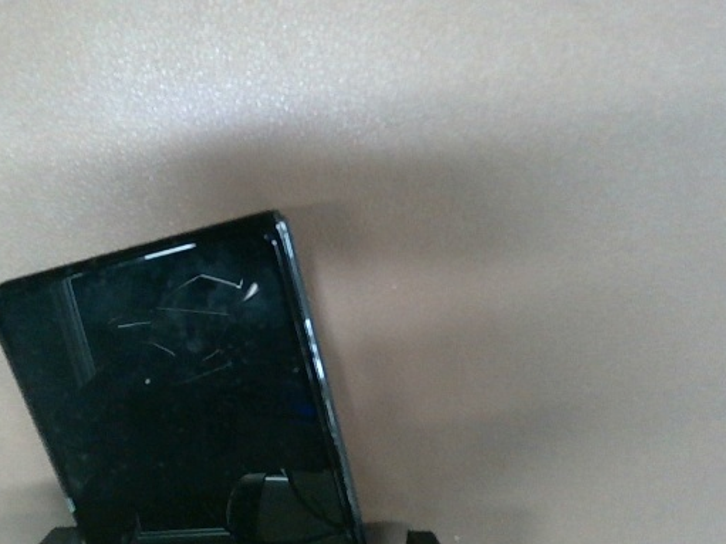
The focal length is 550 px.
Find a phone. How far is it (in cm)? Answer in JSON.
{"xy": [166, 368], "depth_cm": 12.5}
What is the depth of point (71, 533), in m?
0.143
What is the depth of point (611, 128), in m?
0.116
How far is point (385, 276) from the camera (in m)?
0.129
